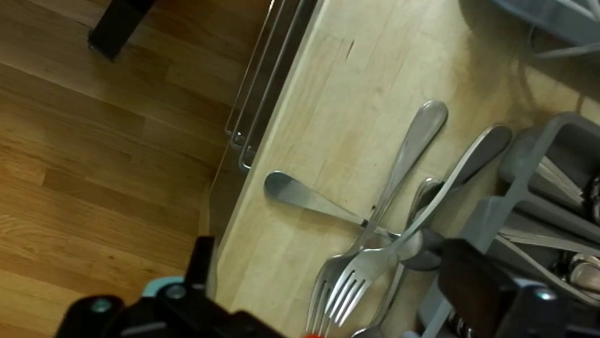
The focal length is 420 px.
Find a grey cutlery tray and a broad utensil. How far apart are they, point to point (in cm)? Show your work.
Grey cutlery tray: pixel (570, 140), depth: about 30.0 cm
Broad utensil: pixel (431, 115), depth: about 30.6 cm
Difference across the image: about 10.0 cm
Depth difference = 30.6 - 30.0 = 0.6 cm
Distance = sqrt(difference across the image^2 + depth difference^2) = sqrt(10.0^2 + 0.6^2) = 10.0 cm
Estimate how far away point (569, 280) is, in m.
0.333
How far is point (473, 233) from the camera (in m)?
0.309
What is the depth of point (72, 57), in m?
1.096
